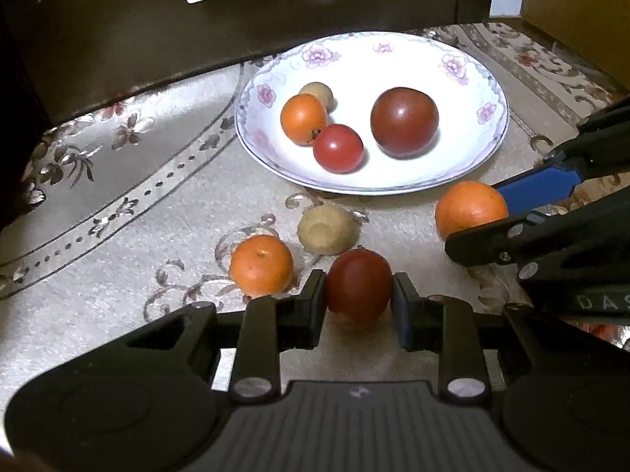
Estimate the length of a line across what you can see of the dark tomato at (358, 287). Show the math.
Physical size: about 3.1 cm
Opposite edges: (344, 322), (373, 251)
Size in the image = sqrt((373 - 344)^2 + (322 - 251)^2) = 77 px
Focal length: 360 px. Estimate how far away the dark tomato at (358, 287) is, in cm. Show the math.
Depth = focal length * physical size / size in the image = 360 * 3.1 / 77 = 14.5 cm
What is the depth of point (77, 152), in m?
0.248
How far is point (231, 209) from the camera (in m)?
0.210
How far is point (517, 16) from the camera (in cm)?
82.5
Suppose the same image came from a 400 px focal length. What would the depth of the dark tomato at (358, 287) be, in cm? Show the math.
Depth = focal length * physical size / size in the image = 400 * 3.1 / 77 = 16.1 cm
